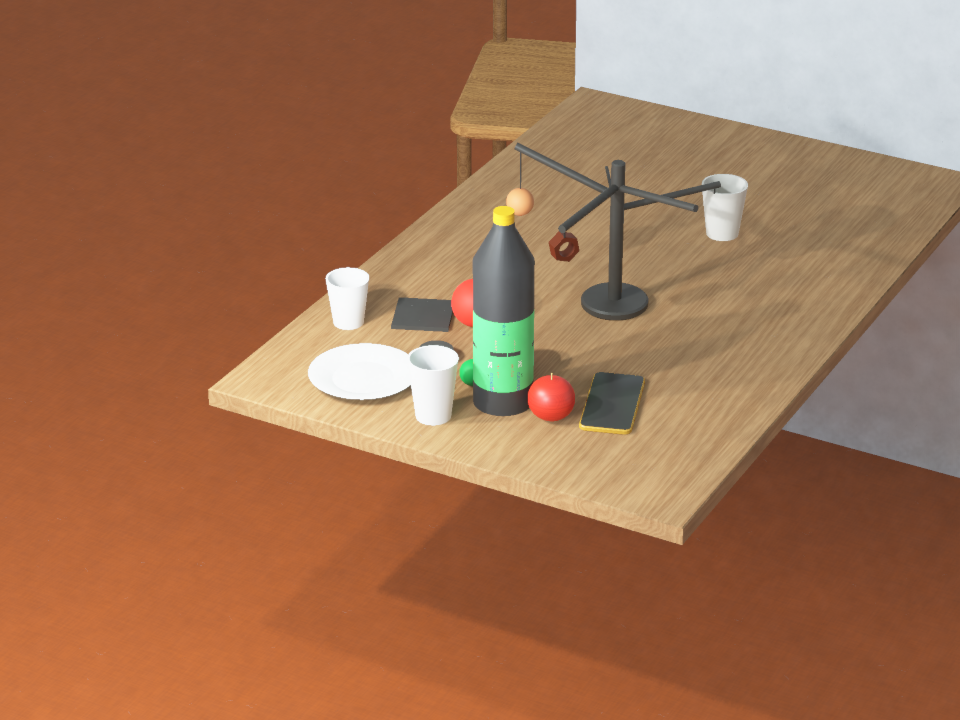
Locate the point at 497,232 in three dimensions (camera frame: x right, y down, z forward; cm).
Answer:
(2.5, -17.9, 384.4)

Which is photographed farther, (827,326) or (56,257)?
(56,257)

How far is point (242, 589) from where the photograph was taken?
15.188 feet

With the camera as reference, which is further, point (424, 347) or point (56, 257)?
point (56, 257)

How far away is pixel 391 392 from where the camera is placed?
13.098 ft

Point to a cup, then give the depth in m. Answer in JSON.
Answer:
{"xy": [433, 383], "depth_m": 3.895}

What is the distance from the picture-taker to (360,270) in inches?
164.64

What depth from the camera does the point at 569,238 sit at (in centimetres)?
403.7

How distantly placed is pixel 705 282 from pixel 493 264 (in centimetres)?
57.2

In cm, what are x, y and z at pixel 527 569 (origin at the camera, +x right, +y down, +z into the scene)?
(8.1, 35.8, 468.0)

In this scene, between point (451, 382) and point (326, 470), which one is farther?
point (326, 470)

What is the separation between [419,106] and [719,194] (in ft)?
7.082

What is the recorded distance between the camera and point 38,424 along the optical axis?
5.089 meters

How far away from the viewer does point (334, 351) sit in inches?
161.24

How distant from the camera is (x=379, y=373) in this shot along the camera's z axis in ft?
13.317

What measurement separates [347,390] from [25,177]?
2.161 metres

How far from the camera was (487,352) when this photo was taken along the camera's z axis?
391.5cm

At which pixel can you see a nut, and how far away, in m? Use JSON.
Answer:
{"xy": [570, 249], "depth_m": 4.059}

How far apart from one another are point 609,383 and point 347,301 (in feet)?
1.403
